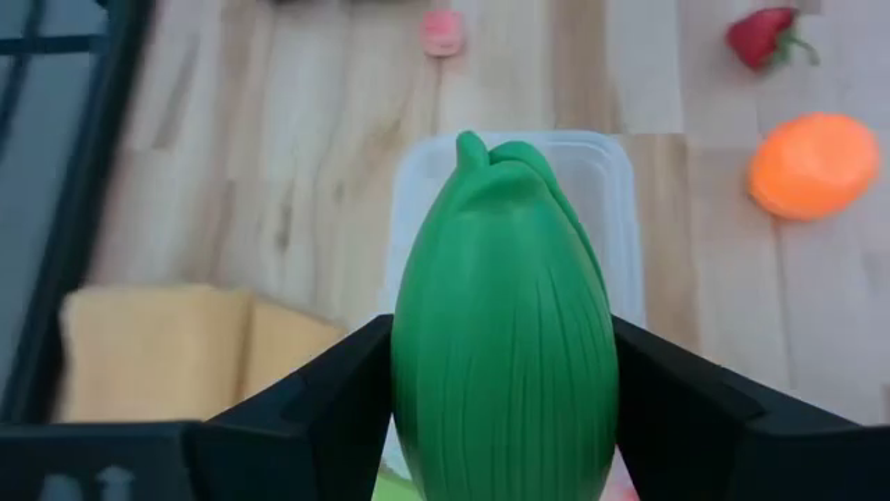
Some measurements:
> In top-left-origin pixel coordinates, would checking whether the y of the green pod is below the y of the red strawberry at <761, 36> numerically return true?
No.
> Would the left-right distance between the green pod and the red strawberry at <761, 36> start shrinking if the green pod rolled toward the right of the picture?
Yes.
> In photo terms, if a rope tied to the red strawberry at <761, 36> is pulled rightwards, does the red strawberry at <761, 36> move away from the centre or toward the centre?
Away from the centre.
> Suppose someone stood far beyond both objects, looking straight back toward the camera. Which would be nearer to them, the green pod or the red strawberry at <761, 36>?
The red strawberry.
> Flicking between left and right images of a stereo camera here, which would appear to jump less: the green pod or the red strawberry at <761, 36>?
The red strawberry.
